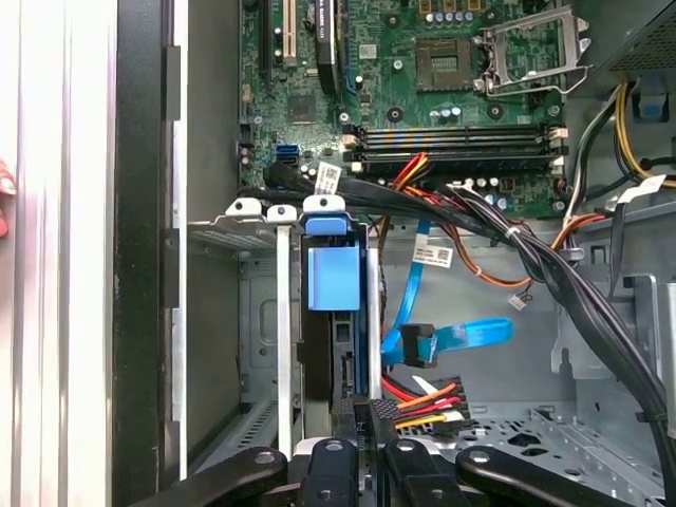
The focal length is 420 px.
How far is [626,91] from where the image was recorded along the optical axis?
296mm

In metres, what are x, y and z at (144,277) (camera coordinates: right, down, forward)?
(-0.074, 0.007, 0.161)

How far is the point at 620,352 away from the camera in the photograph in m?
0.194

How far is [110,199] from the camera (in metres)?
0.347

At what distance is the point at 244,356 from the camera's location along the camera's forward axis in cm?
32.6

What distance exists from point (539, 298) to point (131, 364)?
28.1cm

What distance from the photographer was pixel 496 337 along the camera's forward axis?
19.6 cm

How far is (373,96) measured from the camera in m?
0.320

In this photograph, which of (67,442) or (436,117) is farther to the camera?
(67,442)

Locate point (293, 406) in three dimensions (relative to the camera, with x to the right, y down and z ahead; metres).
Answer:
(-0.018, 0.063, 0.177)

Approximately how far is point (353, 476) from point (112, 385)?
11.3 centimetres

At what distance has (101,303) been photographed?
0.343 metres

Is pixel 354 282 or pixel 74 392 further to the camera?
pixel 74 392

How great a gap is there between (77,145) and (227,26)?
0.165m

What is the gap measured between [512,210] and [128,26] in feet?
0.865

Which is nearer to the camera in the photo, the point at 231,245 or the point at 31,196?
the point at 231,245

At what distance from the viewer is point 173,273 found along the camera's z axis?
16.6 cm

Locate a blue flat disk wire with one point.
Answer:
[458, 335]
